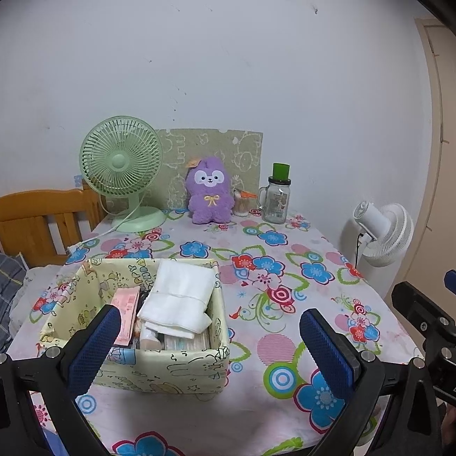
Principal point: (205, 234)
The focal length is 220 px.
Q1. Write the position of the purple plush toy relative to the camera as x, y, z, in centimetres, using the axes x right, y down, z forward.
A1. (-0.4, -19.1, 64.5)

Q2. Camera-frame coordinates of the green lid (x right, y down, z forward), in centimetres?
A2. (22.3, -23.0, 60.8)

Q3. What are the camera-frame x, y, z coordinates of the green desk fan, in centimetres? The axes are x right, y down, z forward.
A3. (-21.2, -23.3, 46.0)

